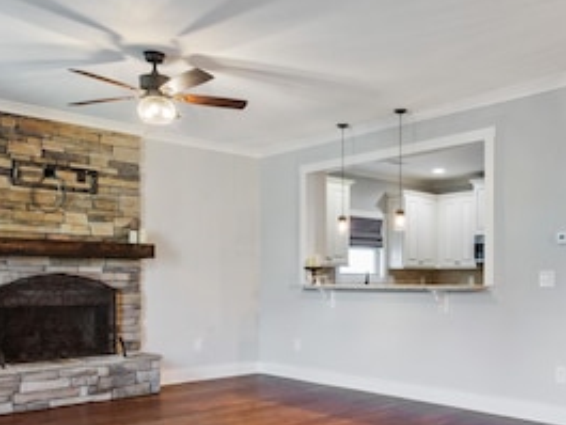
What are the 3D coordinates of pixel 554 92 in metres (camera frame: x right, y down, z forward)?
(2.07, -0.90, 4.68)

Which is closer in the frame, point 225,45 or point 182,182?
point 225,45

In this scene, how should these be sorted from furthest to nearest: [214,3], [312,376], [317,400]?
[312,376] → [317,400] → [214,3]

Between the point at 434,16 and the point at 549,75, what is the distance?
1.46m

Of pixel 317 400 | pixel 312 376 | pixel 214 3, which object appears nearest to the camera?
pixel 214 3

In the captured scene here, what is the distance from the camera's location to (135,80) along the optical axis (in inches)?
202

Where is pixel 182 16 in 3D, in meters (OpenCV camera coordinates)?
(-0.54, -1.10, 3.87)

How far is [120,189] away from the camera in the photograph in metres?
6.60

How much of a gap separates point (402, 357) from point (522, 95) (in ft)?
8.33

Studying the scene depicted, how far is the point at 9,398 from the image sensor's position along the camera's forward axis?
5422mm

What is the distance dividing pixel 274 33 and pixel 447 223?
5551 millimetres

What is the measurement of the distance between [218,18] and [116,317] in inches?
140

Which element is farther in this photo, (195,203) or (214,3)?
(195,203)

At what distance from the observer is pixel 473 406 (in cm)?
499

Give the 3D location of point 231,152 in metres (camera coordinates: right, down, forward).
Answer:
(-0.53, -0.64, 7.38)

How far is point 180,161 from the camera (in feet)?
23.1

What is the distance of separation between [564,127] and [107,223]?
4.30 meters

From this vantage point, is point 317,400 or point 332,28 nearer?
point 332,28

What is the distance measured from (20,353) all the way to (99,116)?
7.48ft

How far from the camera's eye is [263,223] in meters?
7.48

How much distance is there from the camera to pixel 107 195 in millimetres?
6516

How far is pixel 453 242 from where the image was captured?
8.76 meters

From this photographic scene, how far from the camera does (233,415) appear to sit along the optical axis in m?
5.08
